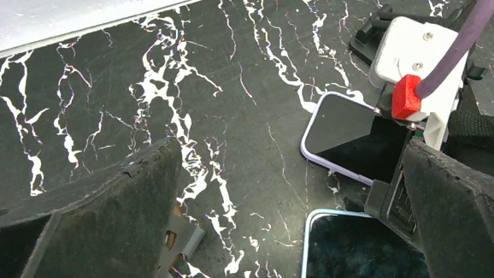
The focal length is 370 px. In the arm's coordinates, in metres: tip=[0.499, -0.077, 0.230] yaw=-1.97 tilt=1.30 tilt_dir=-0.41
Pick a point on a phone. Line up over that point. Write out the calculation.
Phone: at (353, 140)
Spot straight below the gripper: (282, 215)
Error right in the picture ≈ 0.067 m
Error up in the picture ≈ 0.070 m
Picture right, in the arm's axes = (cos(yaw), sin(yaw)) = (cos(-1.97), sin(-1.97)) = (-0.389, -0.921)
Picture up, in the arm's axes = (-sin(yaw), cos(yaw)) = (0.921, -0.389)
Move = error right × picture right + error up × picture up = 0.067 × (-0.389, -0.921) + 0.070 × (0.921, -0.389) = (0.038, -0.089) m
Goal = tip + move = (0.499, -0.077) + (0.038, -0.089) = (0.537, -0.166) m
Length of the move = √(0.038² + (-0.089)²) = 0.097 m
Lined up before the move (within 0.02 m)? 0.097 ≥ 0.02, so no
